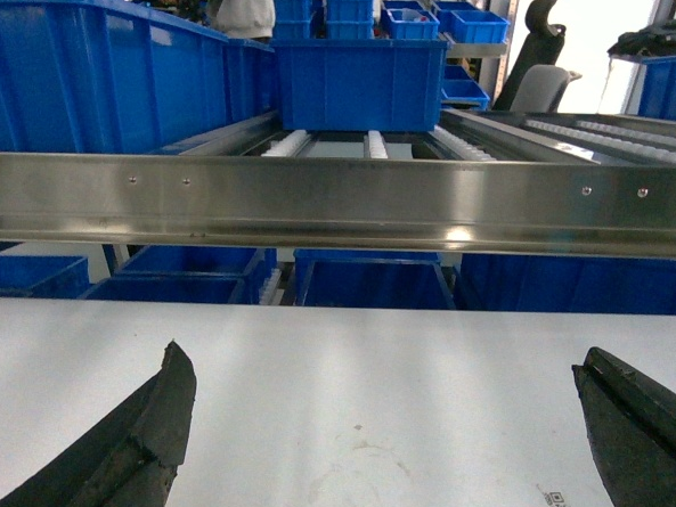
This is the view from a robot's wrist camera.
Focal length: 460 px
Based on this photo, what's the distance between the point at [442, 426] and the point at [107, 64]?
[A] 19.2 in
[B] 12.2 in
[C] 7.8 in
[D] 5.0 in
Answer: A
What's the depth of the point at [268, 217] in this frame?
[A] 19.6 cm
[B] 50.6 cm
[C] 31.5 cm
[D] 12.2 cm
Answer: B
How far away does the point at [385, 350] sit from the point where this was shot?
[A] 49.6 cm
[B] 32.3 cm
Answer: A
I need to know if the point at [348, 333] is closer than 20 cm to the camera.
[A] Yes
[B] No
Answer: B
